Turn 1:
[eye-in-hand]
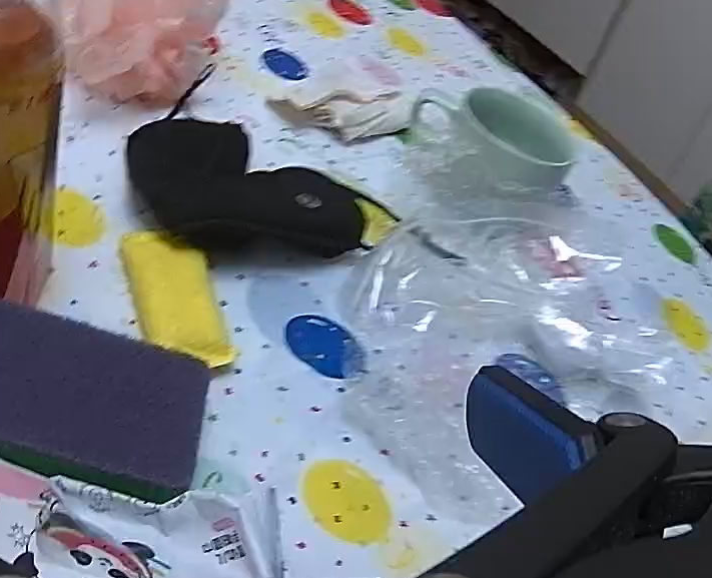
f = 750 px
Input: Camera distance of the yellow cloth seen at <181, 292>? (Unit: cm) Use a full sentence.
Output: As far as I can tell, the yellow cloth seen at <181, 292> is 35.6 centimeters from the camera.
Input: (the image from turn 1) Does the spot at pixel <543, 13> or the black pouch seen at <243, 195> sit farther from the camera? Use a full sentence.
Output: Comparing the black pouch seen at <243, 195> and the spot at pixel <543, 13>, the more distant object is the spot at pixel <543, 13>.
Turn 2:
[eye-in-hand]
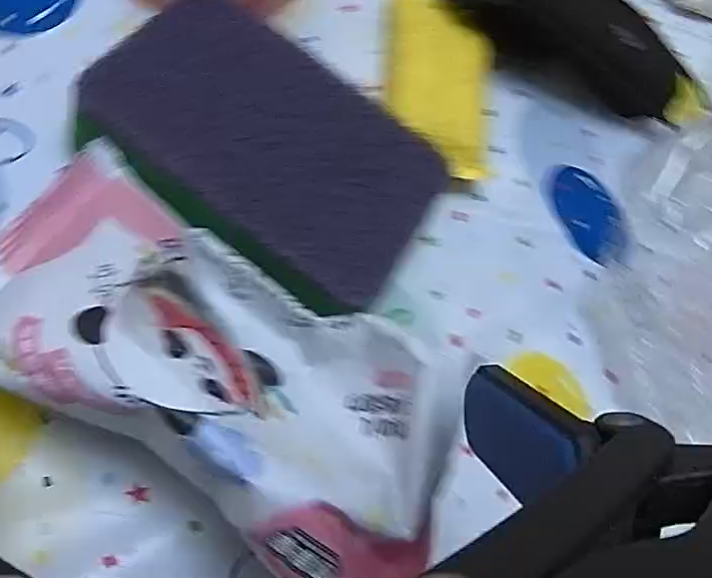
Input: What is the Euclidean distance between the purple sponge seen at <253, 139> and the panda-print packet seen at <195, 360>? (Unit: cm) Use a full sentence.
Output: Measured point to point, the purple sponge seen at <253, 139> and the panda-print packet seen at <195, 360> are 7.6 centimeters apart.
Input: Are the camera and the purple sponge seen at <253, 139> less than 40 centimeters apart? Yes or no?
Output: yes
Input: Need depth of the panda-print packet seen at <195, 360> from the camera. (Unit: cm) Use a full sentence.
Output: The panda-print packet seen at <195, 360> appears at a camera distance of 15.9 centimeters.
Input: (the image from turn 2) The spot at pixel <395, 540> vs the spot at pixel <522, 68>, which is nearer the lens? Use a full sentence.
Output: Of the spot at pixel <395, 540> and the spot at pixel <522, 68>, the one in front from the camera's view is the spot at pixel <395, 540>.
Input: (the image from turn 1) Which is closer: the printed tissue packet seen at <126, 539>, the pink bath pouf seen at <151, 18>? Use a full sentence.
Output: When the printed tissue packet seen at <126, 539> and the pink bath pouf seen at <151, 18> are compared by distance to the camera, the closer is the printed tissue packet.
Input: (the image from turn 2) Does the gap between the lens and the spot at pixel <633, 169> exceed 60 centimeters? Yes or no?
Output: no
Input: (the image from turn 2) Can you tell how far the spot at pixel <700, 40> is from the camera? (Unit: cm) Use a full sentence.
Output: From where the picture was taken, the spot at pixel <700, 40> is about 38.7 centimeters away.
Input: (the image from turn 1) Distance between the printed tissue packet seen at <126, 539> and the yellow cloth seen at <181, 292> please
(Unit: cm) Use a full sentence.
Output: The Euclidean distance from the printed tissue packet seen at <126, 539> to the yellow cloth seen at <181, 292> measures 14.4 centimeters.
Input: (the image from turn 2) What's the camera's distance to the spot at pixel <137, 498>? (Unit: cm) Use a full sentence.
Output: Looking through the camera, the spot at pixel <137, 498> is about 18.4 centimeters away.
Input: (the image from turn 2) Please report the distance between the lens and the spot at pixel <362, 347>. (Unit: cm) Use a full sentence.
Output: Relative to the camera, the spot at pixel <362, 347> sits at a depth of 18.0 centimeters.
